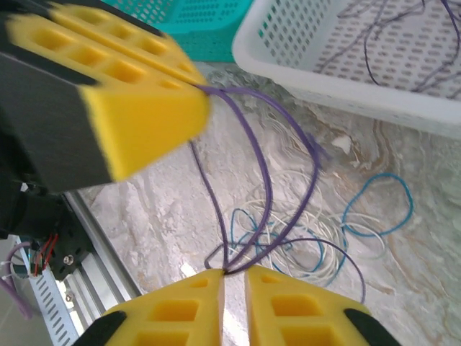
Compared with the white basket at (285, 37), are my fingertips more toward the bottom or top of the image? Bottom.
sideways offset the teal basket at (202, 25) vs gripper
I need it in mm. 31 mm left.
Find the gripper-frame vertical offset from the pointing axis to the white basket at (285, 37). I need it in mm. 76 mm up.
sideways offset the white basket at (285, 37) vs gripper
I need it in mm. 61 mm right.
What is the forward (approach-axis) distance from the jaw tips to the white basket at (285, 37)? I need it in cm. About 28.1 cm.
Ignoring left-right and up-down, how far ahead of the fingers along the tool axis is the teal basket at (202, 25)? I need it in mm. About 276 mm.
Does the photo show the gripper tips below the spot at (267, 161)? Yes.
